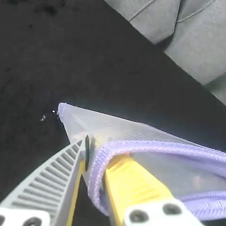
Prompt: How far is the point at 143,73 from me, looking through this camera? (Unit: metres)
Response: 0.387 m

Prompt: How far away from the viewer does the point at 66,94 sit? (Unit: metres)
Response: 0.322 m

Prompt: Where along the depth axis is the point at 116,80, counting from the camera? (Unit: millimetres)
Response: 362 mm

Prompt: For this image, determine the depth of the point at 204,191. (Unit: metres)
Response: 0.143 m

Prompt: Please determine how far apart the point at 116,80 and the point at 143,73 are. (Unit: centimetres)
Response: 5.8 cm

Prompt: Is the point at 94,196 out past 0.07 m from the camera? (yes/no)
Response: Yes

